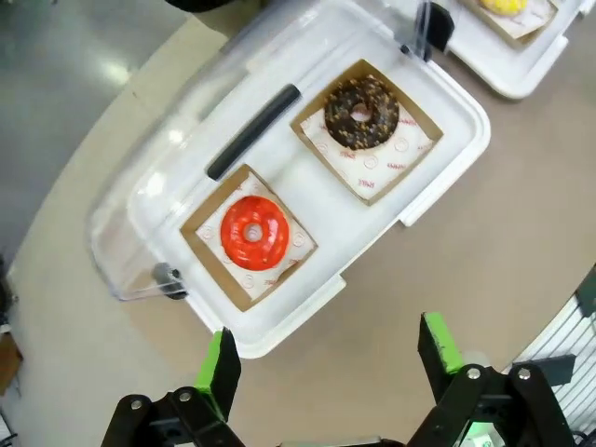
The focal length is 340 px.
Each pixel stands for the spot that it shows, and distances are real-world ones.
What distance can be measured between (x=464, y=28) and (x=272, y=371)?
1.844 feet

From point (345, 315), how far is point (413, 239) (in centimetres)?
13.1

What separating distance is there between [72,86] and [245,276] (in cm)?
205.3

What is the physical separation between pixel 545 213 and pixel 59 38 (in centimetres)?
281.1

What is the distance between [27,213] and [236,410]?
7.141 feet

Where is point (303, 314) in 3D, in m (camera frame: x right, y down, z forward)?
(0.007, 0.107, 0.411)

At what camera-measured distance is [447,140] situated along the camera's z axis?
0.39 meters

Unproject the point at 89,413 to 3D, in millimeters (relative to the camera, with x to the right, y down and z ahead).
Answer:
(-1326, 1187, 1636)

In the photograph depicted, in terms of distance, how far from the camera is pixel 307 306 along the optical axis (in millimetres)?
411

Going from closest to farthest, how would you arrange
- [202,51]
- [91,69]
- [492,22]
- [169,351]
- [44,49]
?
[492,22] → [169,351] → [202,51] → [91,69] → [44,49]

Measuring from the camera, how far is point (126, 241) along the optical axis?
0.29 meters

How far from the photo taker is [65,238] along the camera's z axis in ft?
5.40

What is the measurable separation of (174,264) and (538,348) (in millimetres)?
650

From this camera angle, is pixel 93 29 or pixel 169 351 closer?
pixel 169 351

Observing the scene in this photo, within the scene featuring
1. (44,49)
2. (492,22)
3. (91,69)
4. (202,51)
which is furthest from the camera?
(44,49)

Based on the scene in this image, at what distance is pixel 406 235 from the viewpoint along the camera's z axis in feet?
1.34

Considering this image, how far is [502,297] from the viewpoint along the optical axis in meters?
0.38

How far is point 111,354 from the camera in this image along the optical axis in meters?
1.57

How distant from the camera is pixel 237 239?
1.367 feet

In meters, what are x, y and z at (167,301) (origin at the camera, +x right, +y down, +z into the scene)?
(-0.193, 0.108, 0.468)

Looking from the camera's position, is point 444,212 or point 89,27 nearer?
point 444,212

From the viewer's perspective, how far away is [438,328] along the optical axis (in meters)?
0.12
